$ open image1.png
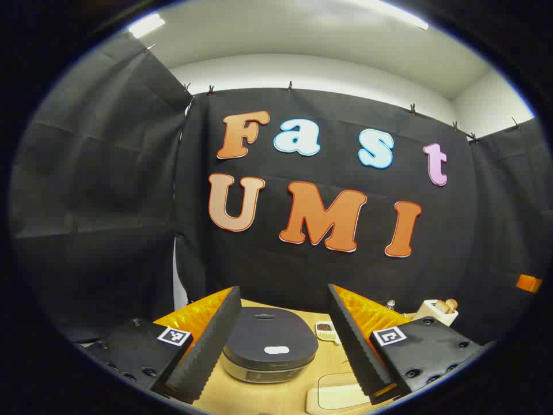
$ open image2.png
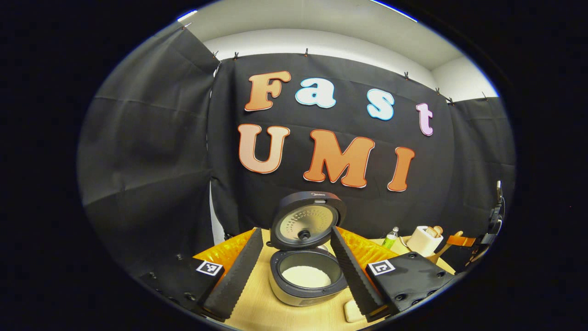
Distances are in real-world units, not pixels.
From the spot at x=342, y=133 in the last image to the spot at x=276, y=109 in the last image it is 40.4 centimetres.
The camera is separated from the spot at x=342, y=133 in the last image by 75.1 centimetres.
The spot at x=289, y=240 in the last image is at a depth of 42.1 centimetres.
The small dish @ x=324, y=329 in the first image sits 58.2 centimetres from the camera.
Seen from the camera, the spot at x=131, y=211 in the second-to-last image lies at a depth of 66.7 centimetres.
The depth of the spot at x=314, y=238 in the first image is 81.4 centimetres.
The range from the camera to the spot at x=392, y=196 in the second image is 75.6 centimetres.
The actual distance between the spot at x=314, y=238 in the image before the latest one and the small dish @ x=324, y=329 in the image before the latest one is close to 47.2 centimetres.
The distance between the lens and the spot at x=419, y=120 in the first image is 72.3 centimetres.
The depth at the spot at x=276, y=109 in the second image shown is 79.2 centimetres.
